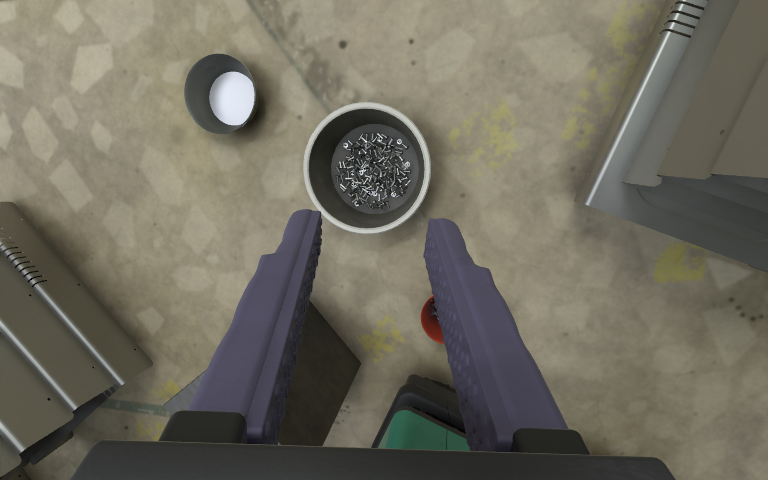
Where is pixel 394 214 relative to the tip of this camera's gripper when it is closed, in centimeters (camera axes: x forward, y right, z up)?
(44.0, 1.9, 3.4)

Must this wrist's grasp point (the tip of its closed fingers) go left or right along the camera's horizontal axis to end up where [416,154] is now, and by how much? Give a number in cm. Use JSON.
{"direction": "right", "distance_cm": 5.0}

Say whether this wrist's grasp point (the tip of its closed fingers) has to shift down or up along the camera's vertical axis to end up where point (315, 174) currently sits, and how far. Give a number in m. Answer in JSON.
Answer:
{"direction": "up", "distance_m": 0.089}

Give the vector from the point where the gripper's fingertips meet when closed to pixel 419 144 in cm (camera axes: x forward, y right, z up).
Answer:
(38.4, 5.0, 12.1)

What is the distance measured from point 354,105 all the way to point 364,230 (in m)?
0.16

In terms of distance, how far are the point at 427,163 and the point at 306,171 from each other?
162 mm

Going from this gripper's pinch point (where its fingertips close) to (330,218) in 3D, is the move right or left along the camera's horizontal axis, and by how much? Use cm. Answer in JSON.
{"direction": "left", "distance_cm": 6.9}

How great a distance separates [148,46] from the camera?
656 mm

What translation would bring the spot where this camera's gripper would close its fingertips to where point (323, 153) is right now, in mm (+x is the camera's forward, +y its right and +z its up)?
(439, -82, 120)

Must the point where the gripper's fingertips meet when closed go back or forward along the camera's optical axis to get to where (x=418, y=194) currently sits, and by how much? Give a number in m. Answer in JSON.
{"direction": "forward", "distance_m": 0.399}

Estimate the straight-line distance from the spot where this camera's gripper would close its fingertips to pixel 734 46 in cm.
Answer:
40.3

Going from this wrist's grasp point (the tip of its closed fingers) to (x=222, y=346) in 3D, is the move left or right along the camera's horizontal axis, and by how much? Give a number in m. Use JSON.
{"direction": "left", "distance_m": 0.030}

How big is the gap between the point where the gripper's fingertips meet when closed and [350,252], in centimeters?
49.2

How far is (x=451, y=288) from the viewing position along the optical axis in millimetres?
121

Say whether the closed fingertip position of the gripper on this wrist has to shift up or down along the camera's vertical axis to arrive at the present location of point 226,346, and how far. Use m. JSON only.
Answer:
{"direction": "down", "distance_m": 0.025}

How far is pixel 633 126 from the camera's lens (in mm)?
493

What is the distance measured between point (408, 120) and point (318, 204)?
0.16 m

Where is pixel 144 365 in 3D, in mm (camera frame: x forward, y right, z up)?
(727, -407, -213)

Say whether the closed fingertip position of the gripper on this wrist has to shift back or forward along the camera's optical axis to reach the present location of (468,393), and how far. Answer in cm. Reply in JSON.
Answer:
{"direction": "back", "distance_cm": 7.2}

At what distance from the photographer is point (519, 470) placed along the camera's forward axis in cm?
5.9
